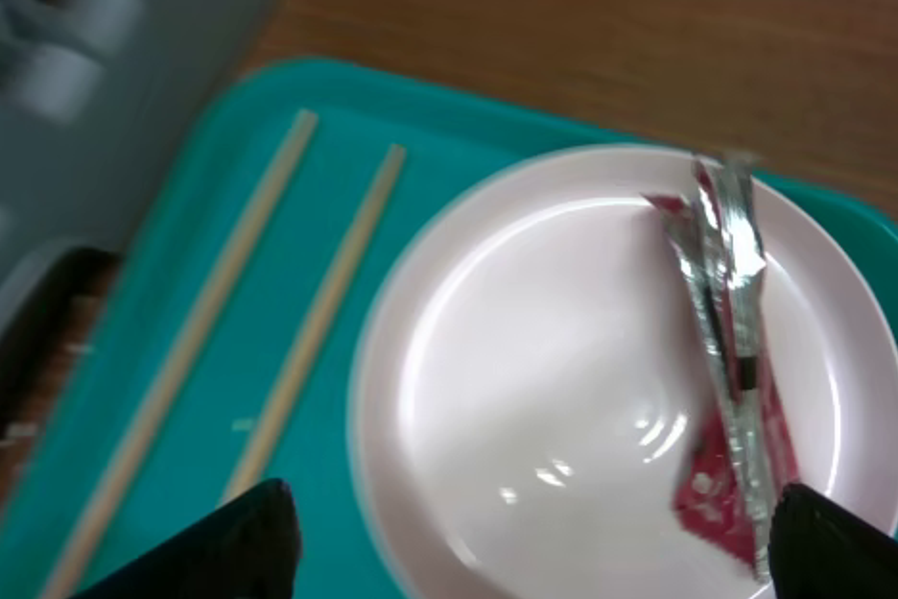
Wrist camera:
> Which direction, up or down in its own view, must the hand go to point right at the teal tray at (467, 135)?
Up.
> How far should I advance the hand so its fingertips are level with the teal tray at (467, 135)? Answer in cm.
~19.5 cm.
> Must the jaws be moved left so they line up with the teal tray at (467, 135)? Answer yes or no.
Yes.
